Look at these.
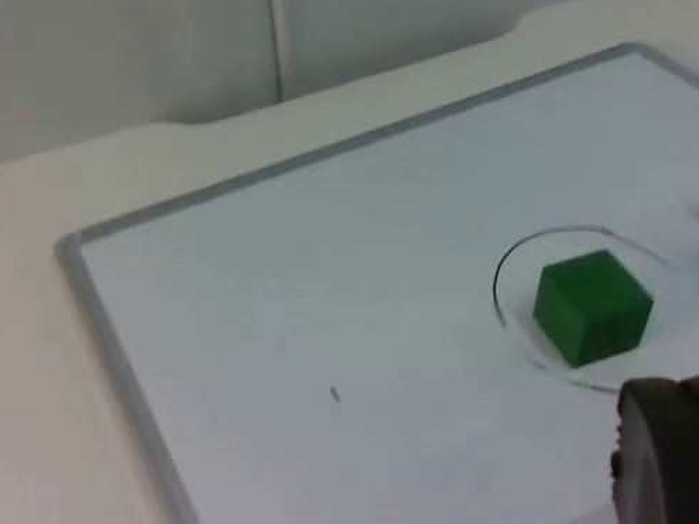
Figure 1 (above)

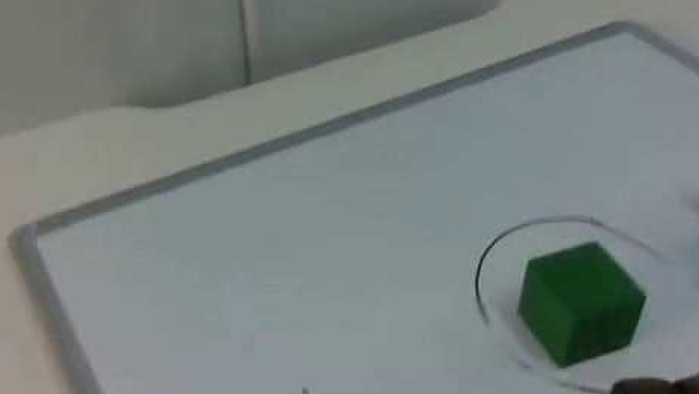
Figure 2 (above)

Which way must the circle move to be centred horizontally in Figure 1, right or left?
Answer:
left
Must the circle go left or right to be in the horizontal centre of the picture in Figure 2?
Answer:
left
